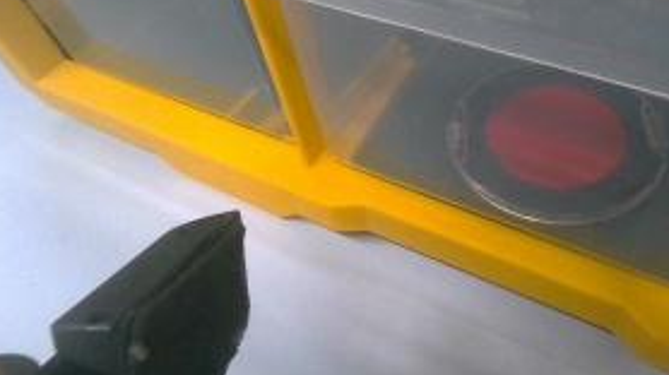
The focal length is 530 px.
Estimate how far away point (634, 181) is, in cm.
10.6
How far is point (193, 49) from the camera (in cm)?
14.9
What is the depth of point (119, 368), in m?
0.061
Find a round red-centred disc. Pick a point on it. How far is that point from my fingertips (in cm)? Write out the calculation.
Where the fingertips would meet: at (454, 241), depth ≈ 11.2 cm
Round red-centred disc: at (554, 138), depth ≈ 10.7 cm
Ahead = object depth - fingertip depth = 10.7 - 11.2 = -0.5 cm
Right of the fingertips ≈ 2.0 cm
Down from the fingertips ≈ -2.1 cm
Distance = sqrt(ahead^2 + right^2 + down^2) = sqrt((-0.5)^2 + 2.0^2 + (-2.1)^2) = 2.9 cm
